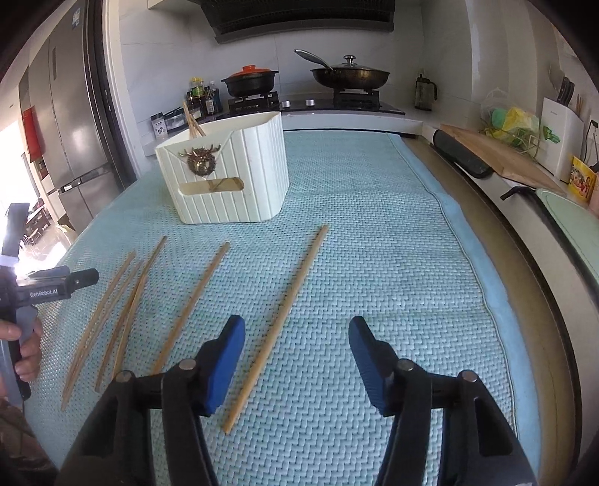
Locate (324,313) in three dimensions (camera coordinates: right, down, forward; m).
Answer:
(0.025, 0.046, 0.191)

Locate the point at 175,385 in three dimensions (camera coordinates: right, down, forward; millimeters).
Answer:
(-41, 43, 61)

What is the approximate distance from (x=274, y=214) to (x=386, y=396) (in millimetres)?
263

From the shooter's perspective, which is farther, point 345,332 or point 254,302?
point 254,302

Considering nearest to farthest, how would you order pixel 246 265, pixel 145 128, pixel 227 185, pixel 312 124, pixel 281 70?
pixel 246 265, pixel 227 185, pixel 312 124, pixel 145 128, pixel 281 70

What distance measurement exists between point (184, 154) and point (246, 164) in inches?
3.18

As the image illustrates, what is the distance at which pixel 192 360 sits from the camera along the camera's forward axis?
2.93 inches

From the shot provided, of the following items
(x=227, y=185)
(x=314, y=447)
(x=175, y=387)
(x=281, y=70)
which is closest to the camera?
(x=175, y=387)

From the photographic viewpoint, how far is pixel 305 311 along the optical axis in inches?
7.62

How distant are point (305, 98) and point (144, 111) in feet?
2.583

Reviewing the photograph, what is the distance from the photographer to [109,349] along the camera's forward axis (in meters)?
0.167

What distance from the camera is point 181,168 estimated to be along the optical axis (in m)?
0.246

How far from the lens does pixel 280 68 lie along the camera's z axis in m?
0.891

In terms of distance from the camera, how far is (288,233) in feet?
0.892

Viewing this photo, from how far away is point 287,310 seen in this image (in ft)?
0.641

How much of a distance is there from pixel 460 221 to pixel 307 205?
225 millimetres

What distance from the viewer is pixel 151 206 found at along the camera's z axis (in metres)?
0.383

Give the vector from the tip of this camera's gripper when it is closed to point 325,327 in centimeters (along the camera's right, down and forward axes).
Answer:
(2.3, 1.9, 5.1)

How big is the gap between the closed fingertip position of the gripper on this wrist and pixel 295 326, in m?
0.058

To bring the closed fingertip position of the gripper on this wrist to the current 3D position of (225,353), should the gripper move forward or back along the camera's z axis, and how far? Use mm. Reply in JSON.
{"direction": "back", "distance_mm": 44}

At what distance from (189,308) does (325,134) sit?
0.580m

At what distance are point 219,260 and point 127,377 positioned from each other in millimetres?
193

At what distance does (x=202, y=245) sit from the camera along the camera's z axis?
0.268m

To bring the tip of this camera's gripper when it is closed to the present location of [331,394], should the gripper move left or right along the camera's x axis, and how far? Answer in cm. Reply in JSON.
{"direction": "right", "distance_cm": 2.4}

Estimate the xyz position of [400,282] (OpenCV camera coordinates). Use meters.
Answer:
(0.100, 0.023, 0.205)

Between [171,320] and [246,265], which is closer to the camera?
[171,320]
